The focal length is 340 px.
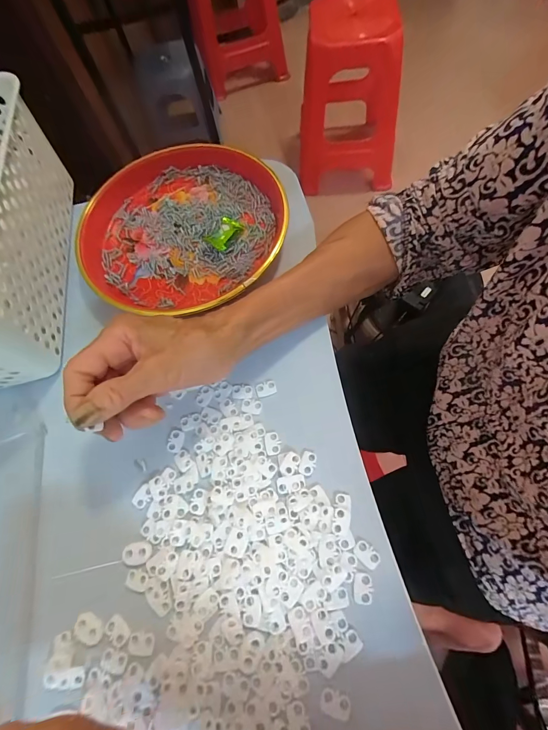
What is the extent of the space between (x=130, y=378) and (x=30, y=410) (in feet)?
0.561

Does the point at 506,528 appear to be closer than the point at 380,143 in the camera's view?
Yes

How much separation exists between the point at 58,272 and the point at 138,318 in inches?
7.19

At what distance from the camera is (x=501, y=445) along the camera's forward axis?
313 millimetres

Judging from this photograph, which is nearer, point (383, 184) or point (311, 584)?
point (311, 584)

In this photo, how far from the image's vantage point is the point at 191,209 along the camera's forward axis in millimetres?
379

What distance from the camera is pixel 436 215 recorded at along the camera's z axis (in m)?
0.286

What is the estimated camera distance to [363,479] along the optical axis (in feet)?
0.884

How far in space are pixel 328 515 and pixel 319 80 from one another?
1.305 metres

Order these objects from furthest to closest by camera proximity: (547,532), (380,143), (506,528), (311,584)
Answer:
1. (380,143)
2. (506,528)
3. (547,532)
4. (311,584)

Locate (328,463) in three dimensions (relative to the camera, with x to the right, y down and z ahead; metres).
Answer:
(0.044, 0.079, 0.279)

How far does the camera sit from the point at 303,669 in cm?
22.9

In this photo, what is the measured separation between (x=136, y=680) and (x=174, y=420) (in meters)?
0.174

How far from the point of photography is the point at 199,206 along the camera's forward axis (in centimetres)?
38.0

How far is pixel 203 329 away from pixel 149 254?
7.12 inches

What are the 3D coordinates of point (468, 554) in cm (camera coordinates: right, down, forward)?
(20.6, 19.9, 36.9)

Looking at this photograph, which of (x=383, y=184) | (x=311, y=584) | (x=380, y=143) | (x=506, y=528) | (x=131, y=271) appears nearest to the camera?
(x=311, y=584)

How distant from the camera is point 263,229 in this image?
36.0 centimetres

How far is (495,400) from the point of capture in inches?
12.64

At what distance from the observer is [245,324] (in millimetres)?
254

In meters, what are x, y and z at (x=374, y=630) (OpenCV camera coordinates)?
(0.066, 0.174, 0.233)

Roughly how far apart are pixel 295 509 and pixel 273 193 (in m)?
0.315

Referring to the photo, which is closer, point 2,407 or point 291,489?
point 291,489
